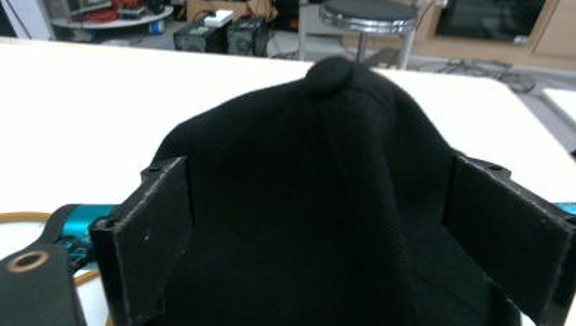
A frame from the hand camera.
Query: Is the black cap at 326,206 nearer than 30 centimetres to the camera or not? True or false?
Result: True
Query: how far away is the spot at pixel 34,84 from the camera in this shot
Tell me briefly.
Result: Roughly 39.1 centimetres.
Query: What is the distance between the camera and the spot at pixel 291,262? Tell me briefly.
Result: Maybe 11.5 centimetres.
